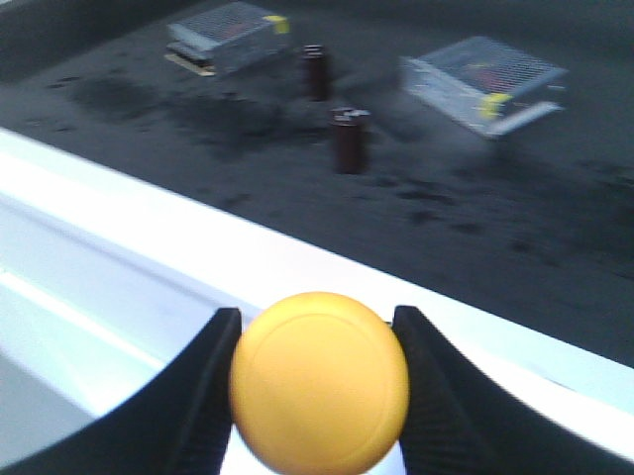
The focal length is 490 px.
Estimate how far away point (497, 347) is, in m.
0.259
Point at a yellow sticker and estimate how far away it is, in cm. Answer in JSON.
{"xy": [489, 106], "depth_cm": 44.6}
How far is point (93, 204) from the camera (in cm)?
37.5
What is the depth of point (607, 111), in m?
0.492
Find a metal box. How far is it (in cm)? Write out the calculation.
Pixel: (487, 84)
Edge pixels: (418, 57), (548, 113)
Span in pixels = √((548 - 418)² + (113 - 57)²) = 142 px
Real span ≈ 14.0 cm
Distance from the camera = focal length · real span / span in pixels = 490 · 14.0 / 142 = 48.3 cm
